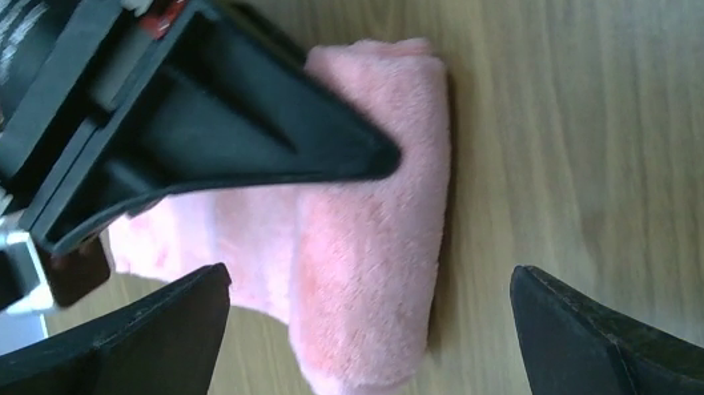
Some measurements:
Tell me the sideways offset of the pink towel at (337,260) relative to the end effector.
Left: 1.3 centimeters.
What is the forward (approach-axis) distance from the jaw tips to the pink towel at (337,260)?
Roughly 2.4 centimeters.
